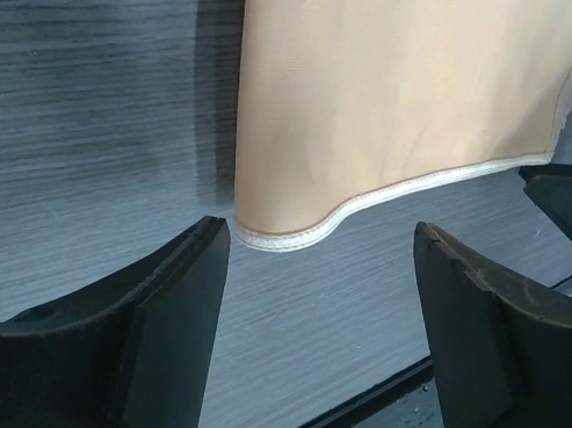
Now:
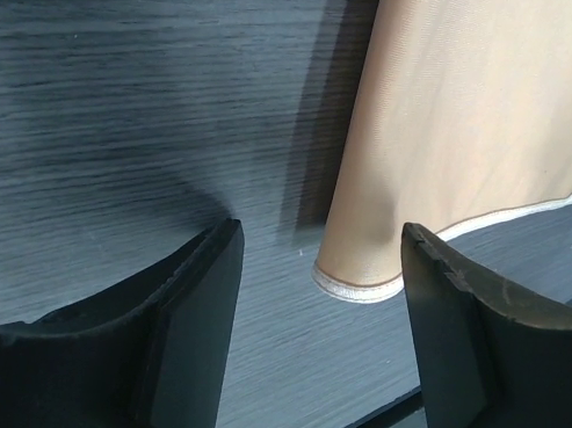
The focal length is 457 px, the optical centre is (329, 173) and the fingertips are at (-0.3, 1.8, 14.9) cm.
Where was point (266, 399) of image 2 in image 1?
[238, 380]
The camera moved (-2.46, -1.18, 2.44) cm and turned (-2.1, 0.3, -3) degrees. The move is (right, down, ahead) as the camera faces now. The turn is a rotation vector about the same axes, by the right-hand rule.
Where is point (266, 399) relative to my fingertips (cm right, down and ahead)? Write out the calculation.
Match in image 1: (238, 380)
Lens distortion: small
With the camera's turn undone = (238, 380) rotated by (2.1, -0.3, 3) degrees = (227, 355)
Disparity in y = 355 - 399 = -44 px
Pixels from centre = 355 - 173 = 182 px
Depth = (focal length × move down - pixels from centre × move ahead) / disparity = (457 × (-1.18) - 182 × 2.44) / (-44) = (-539.26 - 444.08) / (-44) = -983.34 / (-44) = 22.3 cm
Right of the camera ≈ -3.1 cm
Down from the camera ≈ 11.2 cm
Offset = (right, down, depth) - fingertips = (-3.1, 11.2, 22.3) - (-0.3, 1.8, 14.9) = (-2.8, 9.4, 7.4) cm
Would the fingertips close on that exact spot? no
